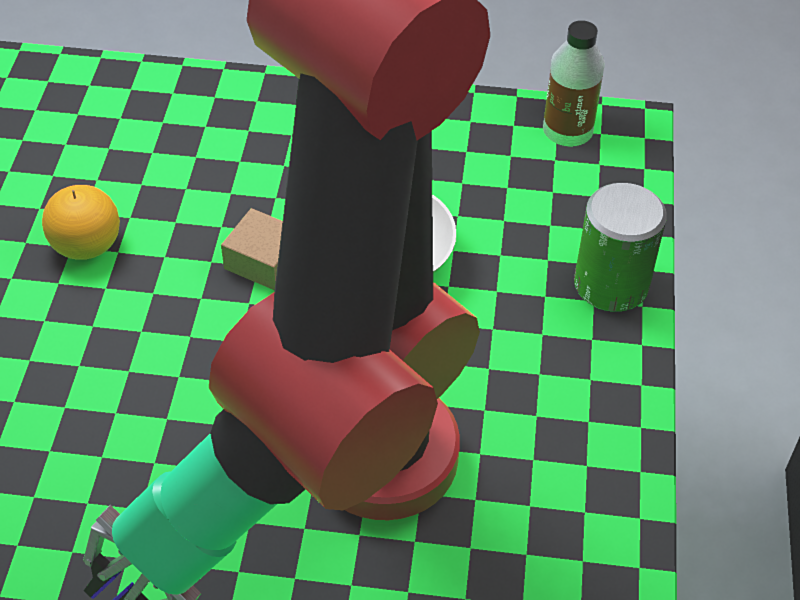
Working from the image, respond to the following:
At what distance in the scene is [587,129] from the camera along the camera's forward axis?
56.48 inches

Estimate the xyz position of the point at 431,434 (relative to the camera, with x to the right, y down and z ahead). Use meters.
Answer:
(0.027, 0.117, 1.167)

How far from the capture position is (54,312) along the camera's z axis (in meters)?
1.29

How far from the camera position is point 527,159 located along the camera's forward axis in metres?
1.43

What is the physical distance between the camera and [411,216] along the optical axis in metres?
0.90

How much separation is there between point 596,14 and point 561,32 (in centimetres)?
9.5

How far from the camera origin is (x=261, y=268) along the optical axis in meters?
1.30

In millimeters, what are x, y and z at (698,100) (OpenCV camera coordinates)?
(570, -381, 2558)

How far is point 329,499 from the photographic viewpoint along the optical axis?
0.82 m

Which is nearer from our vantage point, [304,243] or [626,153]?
[304,243]

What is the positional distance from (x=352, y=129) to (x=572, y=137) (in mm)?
694

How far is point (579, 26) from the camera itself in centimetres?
136.1

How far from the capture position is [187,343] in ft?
4.17

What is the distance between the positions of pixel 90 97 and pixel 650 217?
25.38 inches

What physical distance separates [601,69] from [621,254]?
245 millimetres

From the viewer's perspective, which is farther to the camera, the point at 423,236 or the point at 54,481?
the point at 54,481

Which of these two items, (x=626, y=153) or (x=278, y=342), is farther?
(x=626, y=153)
